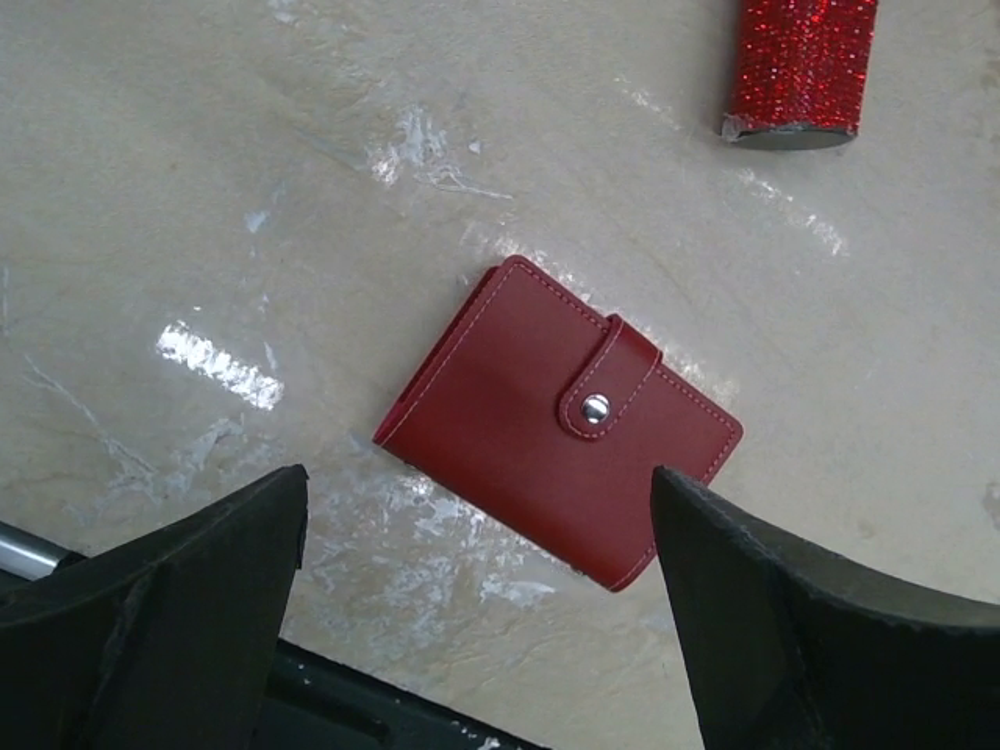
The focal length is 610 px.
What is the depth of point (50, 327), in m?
0.19
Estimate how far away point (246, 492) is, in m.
0.12
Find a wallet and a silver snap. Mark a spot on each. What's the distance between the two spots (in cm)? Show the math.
Wallet: at (542, 410), depth: about 19.8 cm
Silver snap: at (596, 410), depth: about 19.8 cm
Offset in the image plane: about 1.7 cm
Depth offset = 19.8 - 19.8 = 0.0 cm
Straight-line distance = sqrt(offset in the image plane^2 + depth offset^2) = sqrt(1.7^2 + 0.0^2) = 1.7 cm
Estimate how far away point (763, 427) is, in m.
0.23
